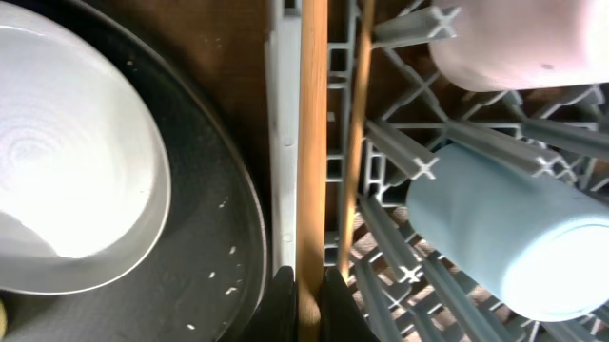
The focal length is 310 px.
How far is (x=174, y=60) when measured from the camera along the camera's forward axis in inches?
7.49

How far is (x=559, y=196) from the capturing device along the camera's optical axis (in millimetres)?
129

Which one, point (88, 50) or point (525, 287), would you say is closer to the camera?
point (525, 287)

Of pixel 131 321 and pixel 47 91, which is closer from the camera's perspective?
pixel 47 91

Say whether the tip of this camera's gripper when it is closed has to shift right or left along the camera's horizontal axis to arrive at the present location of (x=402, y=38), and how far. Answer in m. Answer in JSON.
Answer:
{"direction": "right", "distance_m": 0.045}

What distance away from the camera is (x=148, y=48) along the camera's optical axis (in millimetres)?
176

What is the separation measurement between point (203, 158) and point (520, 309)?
19.2cm

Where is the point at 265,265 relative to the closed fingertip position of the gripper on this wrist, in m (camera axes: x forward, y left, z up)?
(0.132, 0.027, -0.035)

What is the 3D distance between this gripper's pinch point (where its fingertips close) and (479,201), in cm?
10.5

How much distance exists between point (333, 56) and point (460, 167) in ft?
0.318

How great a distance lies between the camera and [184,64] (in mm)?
192

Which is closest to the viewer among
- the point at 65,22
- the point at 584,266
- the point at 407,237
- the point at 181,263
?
the point at 584,266

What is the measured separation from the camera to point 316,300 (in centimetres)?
8.1

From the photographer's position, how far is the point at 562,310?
13.2 cm

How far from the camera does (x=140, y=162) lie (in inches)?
8.10

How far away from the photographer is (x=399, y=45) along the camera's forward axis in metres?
0.143

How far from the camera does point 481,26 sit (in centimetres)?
12.7

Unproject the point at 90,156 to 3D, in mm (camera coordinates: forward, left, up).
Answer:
(204, 140, 9)

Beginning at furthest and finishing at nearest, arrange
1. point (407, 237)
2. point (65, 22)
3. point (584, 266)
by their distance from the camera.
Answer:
point (407, 237) > point (65, 22) > point (584, 266)

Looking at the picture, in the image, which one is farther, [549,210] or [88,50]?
[88,50]

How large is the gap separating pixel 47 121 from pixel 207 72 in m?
0.107

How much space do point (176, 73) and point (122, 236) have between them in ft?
0.419

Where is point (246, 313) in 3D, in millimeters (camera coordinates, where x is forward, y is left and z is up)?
(248, 44, -115)

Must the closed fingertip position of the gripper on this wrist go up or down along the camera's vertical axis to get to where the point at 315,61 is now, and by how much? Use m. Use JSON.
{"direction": "up", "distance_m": 0.064}

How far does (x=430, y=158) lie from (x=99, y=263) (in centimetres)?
23.6

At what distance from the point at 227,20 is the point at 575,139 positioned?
21.0 centimetres

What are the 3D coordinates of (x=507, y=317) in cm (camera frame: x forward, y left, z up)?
(27.4, -18.5, -13.2)
